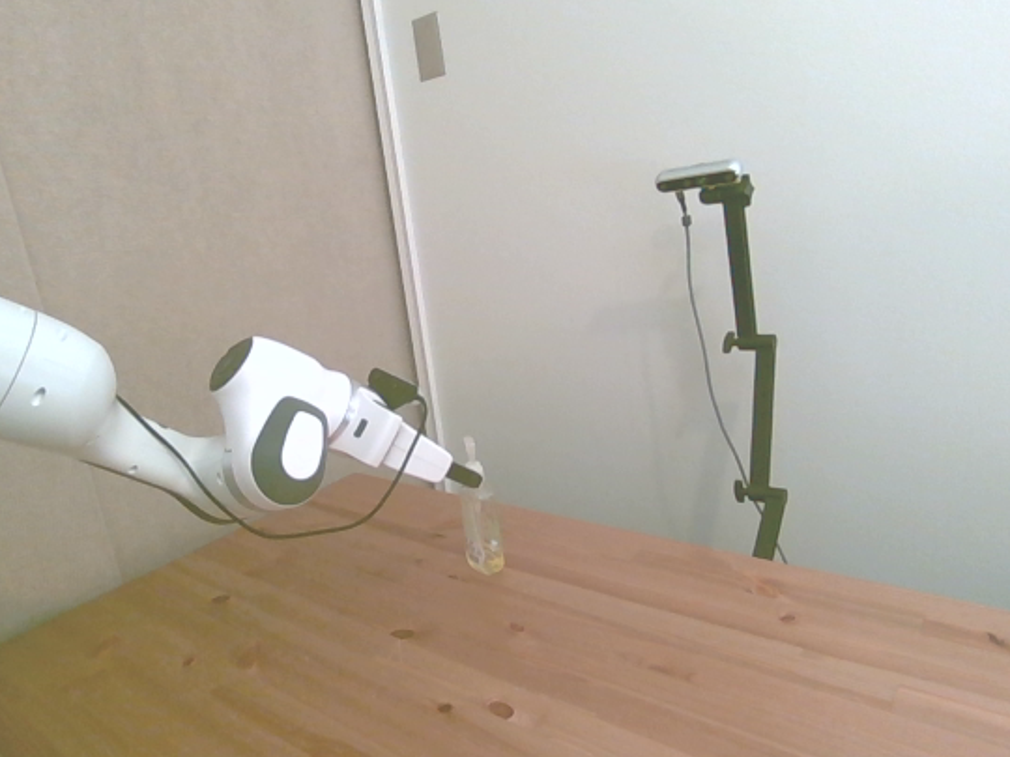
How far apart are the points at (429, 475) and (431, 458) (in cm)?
2.0
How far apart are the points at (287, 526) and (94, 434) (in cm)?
20.3
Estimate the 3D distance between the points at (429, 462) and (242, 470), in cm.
20.7
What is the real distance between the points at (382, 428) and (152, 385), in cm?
28.1
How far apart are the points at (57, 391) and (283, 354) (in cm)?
26.7
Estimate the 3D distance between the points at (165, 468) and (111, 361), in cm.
12.3
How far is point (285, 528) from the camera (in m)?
0.704
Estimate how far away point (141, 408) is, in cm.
56.2
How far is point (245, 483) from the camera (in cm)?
69.2
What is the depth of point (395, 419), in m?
0.795
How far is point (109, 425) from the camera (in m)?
0.559
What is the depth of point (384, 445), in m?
0.793
